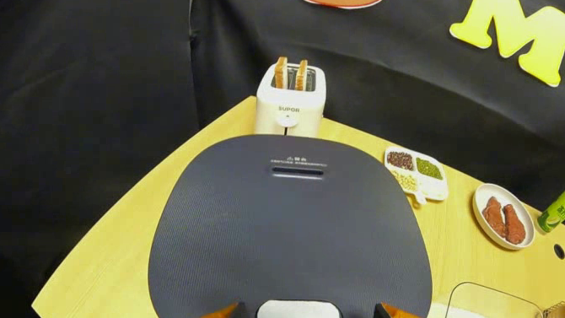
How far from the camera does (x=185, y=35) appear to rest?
0.719 m

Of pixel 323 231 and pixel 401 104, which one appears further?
pixel 401 104

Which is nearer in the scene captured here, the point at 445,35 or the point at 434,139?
the point at 445,35

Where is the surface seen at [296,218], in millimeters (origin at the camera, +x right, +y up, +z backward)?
(10, -52, -200)

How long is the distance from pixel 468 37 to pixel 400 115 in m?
0.311

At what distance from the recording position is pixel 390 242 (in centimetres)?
18.5

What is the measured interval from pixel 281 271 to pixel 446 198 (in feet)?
1.515

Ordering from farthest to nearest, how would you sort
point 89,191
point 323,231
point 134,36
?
1. point 89,191
2. point 134,36
3. point 323,231

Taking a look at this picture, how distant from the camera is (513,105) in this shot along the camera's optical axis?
494mm

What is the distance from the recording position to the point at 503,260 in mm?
355

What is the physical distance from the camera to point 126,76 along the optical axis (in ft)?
2.127

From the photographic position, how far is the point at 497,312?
26.2cm

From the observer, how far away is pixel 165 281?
155 mm

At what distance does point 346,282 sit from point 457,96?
0.633 metres

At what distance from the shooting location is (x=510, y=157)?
55.5cm

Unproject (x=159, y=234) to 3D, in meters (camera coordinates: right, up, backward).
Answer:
(-0.096, -0.061, -0.183)

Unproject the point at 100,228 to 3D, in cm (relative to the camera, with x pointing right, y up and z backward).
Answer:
(-31.1, -11.3, -36.5)

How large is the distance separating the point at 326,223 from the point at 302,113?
255 mm

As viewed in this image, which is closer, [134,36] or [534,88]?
[534,88]

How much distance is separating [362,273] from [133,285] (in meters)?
0.323

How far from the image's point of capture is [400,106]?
2.114 ft

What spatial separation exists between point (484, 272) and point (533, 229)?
205 millimetres

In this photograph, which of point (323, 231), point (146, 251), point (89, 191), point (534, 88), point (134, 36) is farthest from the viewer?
point (89, 191)
